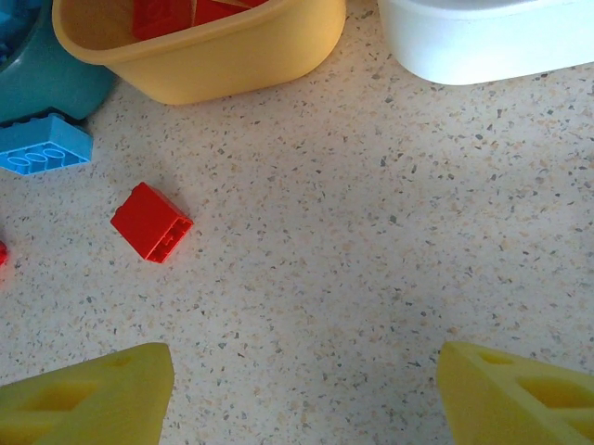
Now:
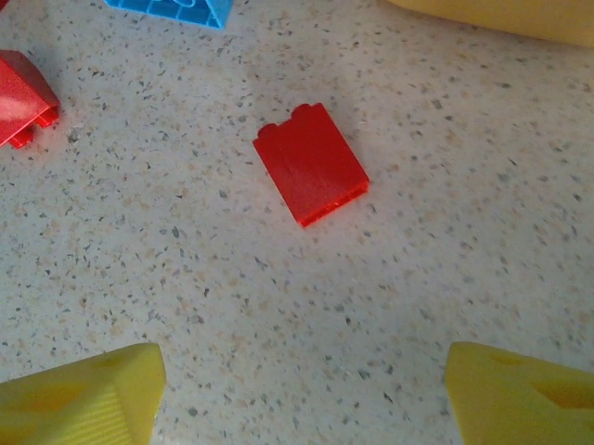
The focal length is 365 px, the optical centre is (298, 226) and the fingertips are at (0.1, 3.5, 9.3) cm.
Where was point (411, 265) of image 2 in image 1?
[231, 259]
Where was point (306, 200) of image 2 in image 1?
[147, 244]
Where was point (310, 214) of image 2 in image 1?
[150, 252]
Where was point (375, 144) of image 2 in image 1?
[192, 191]
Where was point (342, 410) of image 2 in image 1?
[214, 376]
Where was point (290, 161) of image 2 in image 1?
[133, 224]
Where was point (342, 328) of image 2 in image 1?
[201, 319]
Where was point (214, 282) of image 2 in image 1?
[118, 322]
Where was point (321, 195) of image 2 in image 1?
[154, 237]
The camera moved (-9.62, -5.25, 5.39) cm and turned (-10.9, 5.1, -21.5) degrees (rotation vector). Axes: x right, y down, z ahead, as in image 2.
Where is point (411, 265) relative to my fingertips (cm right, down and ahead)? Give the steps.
Same point in image 1: (231, 259)
Lens distortion: small
Corrected for the turn = (231, 259) rotated by (10.9, -5.1, 21.5) degrees = (202, 157)
Disparity in x = 202 - 411 = -209 px
Pixels from centre = 202 - 298 = -96 px
Depth = (focal length * move right - pixels from centre * move ahead) / disparity = (365 * (-9.62) - (-96) * 5.39) / (-209) = (-3511.3 - (-517.44)) / (-209) = -2993.86 / (-209) = 14.3 cm
Right of the camera = (x - centre x) * depth / focal length = (411 - 298) * 14.3 / 365 = 4.4 cm
Down from the camera = (y - centre y) * depth / focal length = (265 - 226) * 14.3 / 365 = 1.5 cm
Offset = (right, down, depth) - fingertips = (4.4, 1.5, 14.3) - (0.1, 3.5, 9.3) = (4.3, -2.0, 5.0) cm
Between the fingers? no
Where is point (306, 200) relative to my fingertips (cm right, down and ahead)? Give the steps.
Same point in image 1: (147, 244)
Lens distortion: small
Corrected for the turn = (147, 244) rotated by (10.9, -5.1, 21.5) degrees = (121, 108)
Disparity in x = 121 - 306 = -185 px
Pixels from centre = 121 - 298 = -177 px
Depth = (focal length * move right - pixels from centre * move ahead) / disparity = (365 * (-9.62) - (-177) * 5.39) / (-185) = (-3511.3 - (-954.03)) / (-185) = -2557.27 / (-185) = 13.8 cm
Right of the camera = (x - centre x) * depth / focal length = (306 - 298) * 13.8 / 365 = 0.3 cm
Down from the camera = (y - centre y) * depth / focal length = (200 - 226) * 13.8 / 365 = -1.0 cm
Offset = (right, down, depth) - fingertips = (0.3, -1.0, 13.8) - (0.1, 3.5, 9.3) = (0.2, -4.5, 4.5) cm
Between the fingers? no
